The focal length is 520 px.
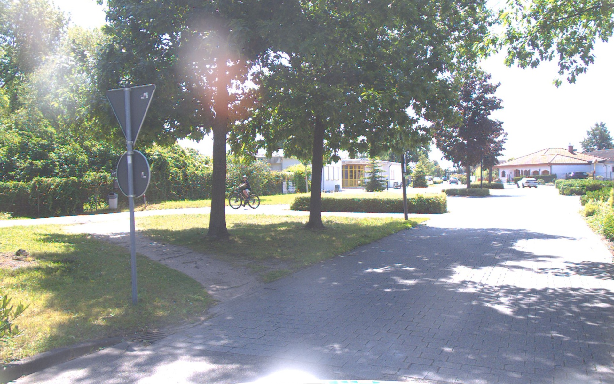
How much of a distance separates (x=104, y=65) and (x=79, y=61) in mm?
478

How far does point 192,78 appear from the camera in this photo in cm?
1288

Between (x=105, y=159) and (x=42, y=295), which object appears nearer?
(x=42, y=295)

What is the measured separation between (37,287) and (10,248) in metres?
4.45

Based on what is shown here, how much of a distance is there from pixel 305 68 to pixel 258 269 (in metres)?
5.67

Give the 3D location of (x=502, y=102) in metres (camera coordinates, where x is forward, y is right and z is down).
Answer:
(43.19, 15.96, -6.90)

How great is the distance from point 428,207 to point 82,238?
1505 cm

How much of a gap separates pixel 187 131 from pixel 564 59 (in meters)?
9.66

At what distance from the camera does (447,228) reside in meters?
16.5

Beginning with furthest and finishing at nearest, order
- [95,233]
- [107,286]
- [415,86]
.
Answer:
1. [95,233]
2. [415,86]
3. [107,286]

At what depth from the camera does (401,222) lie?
18079 millimetres

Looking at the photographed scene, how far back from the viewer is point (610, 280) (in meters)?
7.95

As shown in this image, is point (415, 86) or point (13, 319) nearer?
point (13, 319)

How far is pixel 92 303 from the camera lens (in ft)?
22.2

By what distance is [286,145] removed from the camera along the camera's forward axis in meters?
17.3

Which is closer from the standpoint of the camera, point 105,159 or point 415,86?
point 415,86

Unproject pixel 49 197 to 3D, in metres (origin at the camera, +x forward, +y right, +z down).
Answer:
(24.52, -12.46, 0.41)

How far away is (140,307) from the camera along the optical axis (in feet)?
21.2

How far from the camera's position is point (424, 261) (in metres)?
9.85

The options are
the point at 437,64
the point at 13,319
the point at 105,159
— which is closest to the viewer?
the point at 13,319

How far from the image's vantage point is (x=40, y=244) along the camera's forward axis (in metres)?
12.0

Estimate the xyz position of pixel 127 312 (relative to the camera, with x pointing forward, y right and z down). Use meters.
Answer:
(6.28, -2.24, 1.43)

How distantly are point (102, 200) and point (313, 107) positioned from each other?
17224 millimetres
